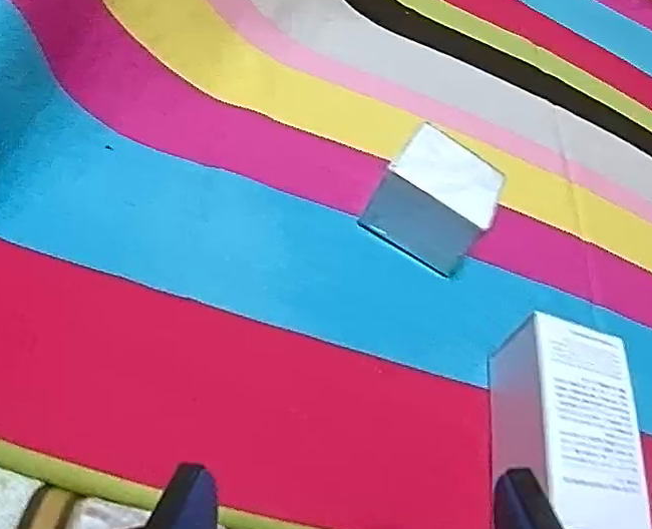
As for the cube at [434, 198] and the long box at [580, 434], the farther away is the cube.
In the comparison between the spot at pixel [131, 84] and the spot at pixel [441, 504], the closer to the camera is the spot at pixel [441, 504].
The camera is separated from the spot at pixel [256, 308] by 21.3 centimetres.
